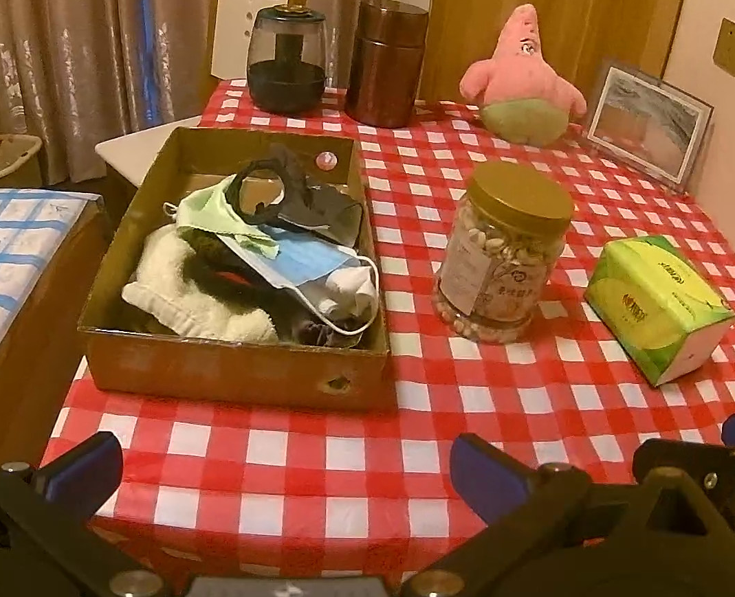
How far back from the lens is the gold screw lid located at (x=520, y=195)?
40.5 centimeters
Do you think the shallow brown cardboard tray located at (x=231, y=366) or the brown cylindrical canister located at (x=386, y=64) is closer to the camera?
The shallow brown cardboard tray
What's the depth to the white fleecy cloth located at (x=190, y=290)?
37.1 centimeters
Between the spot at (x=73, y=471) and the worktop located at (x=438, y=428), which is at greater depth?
The worktop located at (x=438, y=428)
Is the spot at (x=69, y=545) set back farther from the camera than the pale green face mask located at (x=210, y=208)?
Nope
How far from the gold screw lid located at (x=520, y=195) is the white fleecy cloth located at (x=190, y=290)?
27.4 centimeters
